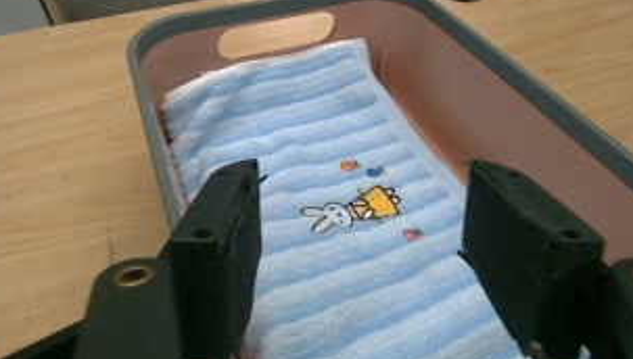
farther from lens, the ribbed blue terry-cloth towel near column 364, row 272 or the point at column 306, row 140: the point at column 306, row 140
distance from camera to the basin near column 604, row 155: 8 inches
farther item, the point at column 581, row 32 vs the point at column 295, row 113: the point at column 581, row 32
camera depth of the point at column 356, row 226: 10 inches
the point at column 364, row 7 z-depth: 12 inches
